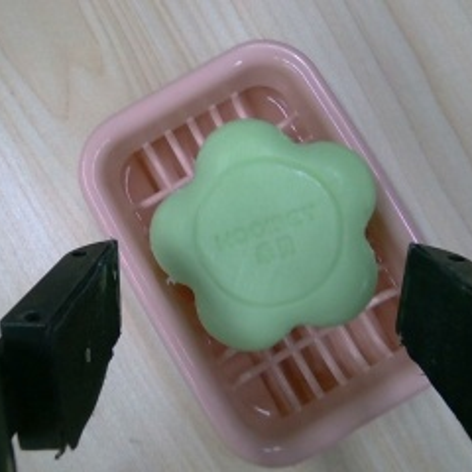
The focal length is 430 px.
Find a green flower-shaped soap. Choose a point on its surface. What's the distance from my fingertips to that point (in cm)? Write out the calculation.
Where the fingertips would meet: pixel (251, 260), depth ~ 11.2 cm
Green flower-shaped soap: pixel (256, 235), depth ~ 11.1 cm
Ahead = object depth - fingertip depth = 11.1 - 11.2 = -0.1 cm
Right of the fingertips ~ 0.1 cm
Down from the fingertips ~ -0.7 cm
Distance = sqrt(ahead**2 + right**2 + down**2) = sqrt((-0.1)**2 + 0.1**2 + (-0.7)**2) = 0.7 cm
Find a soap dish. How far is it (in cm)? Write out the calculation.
Pixel: (290, 396)
Edges: (173, 83), (367, 421)
Span in pixels = sqrt((367 - 173)**2 + (421 - 83)**2) = 390 px
True span ~ 12.0 cm
Distance from the camera = focal length * true span / span in pixels = 430 * 12.0 / 390 = 13.2 cm
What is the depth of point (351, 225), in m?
0.111
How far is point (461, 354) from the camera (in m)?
0.077
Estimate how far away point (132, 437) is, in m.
0.160
